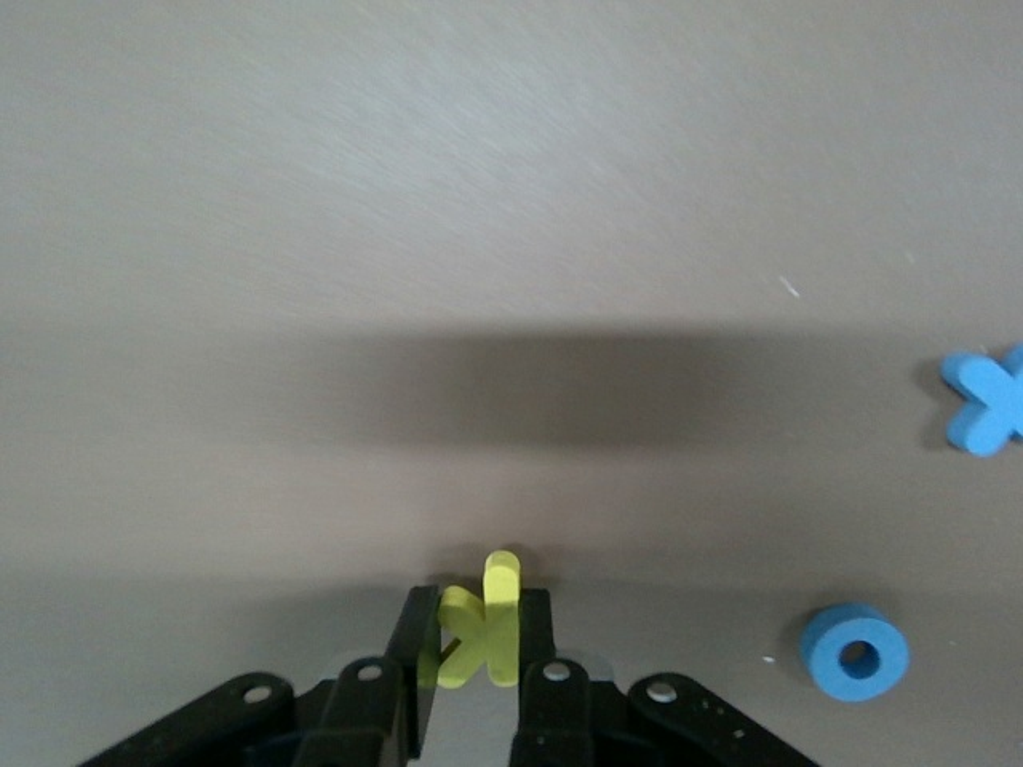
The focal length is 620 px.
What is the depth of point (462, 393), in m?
0.152
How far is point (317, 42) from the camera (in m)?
0.136
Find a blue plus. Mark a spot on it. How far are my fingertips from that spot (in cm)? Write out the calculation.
Where the fingertips would meet: pixel (477, 624), depth ~ 16.4 cm
Blue plus: pixel (988, 419), depth ~ 14.4 cm
Forward = object depth - fingertip depth = 14.4 - 16.4 = -2.0 cm
Right of the fingertips ~ 12.1 cm
Down from the fingertips ~ -5.5 cm
Total distance = sqrt(forward**2 + right**2 + down**2) = sqrt((-2.0)**2 + 12.1**2 + (-5.5)**2) = 13.4 cm
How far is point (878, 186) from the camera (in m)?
0.139
